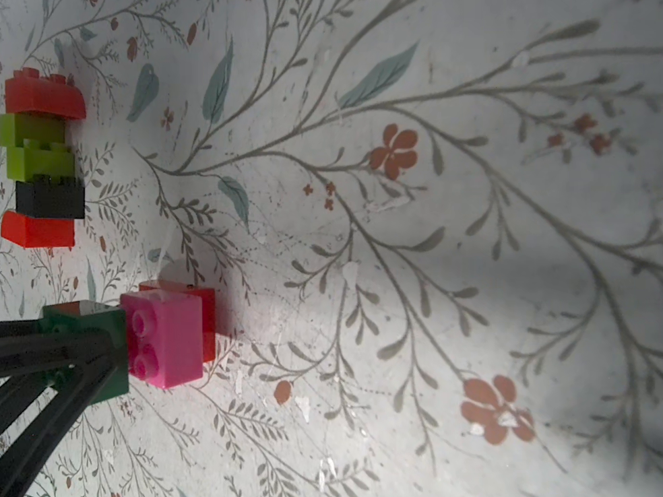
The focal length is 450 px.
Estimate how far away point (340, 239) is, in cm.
15.8
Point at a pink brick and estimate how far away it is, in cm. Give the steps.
Location: (165, 316)
Endpoints: (128, 339), (203, 338)
Size in pixels = √((203 − 128)² + (339 − 338)²) = 75 px
True size ≈ 2.9 cm
Distance from the camera = focal length × true size ÷ size in pixels = 450 × 2.9 ÷ 75 = 17.4 cm
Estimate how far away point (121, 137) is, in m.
0.26
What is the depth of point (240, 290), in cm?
19.6
